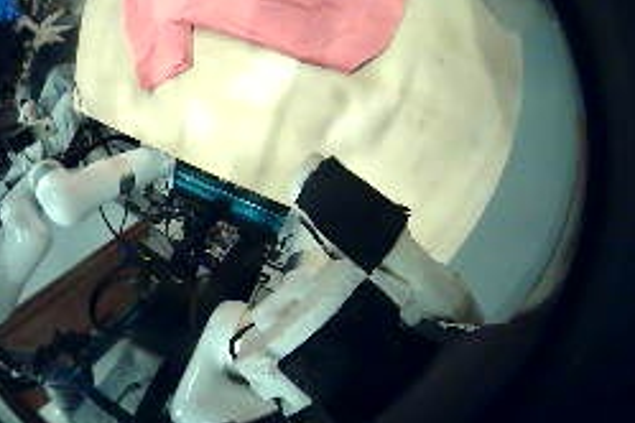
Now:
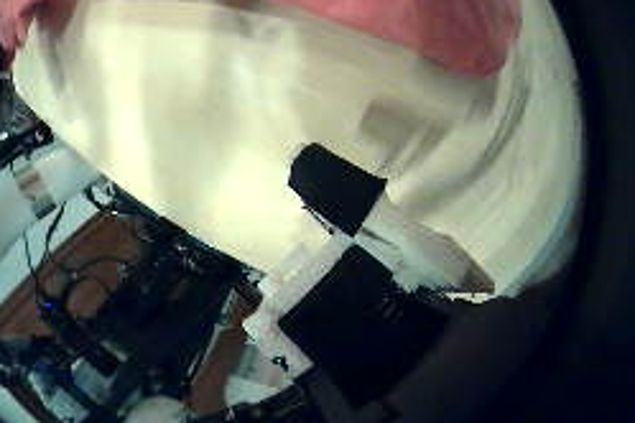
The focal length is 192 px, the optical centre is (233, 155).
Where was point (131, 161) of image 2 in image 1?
[215, 145]
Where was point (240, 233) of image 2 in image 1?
[281, 177]
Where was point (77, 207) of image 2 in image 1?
[94, 231]
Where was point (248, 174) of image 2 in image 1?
[286, 139]
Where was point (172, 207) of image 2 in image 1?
[238, 171]
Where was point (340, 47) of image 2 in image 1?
[317, 86]
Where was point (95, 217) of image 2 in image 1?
[111, 241]
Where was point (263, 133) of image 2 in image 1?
[292, 119]
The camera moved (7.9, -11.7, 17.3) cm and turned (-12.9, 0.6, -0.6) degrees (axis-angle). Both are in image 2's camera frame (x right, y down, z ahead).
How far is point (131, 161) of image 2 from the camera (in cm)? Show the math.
In image 1: (215, 145)
Lens distortion: too large to triangulate
Depth by eye ≈ 20.8 cm
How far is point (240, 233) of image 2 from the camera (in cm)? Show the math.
In image 1: (281, 177)
Lens distortion: small
Corrected for the turn = (281, 177) rotated by (12.9, -0.6, 0.6) degrees = (279, 134)
Disparity in y = 134 - 233 = -99 px
Pixels from centre = 134 - 155 = -21 px
Depth = (focal length * move down - pixels from centre * move ahead) / disparity = (192 * (-11.7) - (-21) * 17.3) / (-99) = (-2246.4 - (-363.3)) / (-99) = -1883.1 / (-99) = 19.0 cm
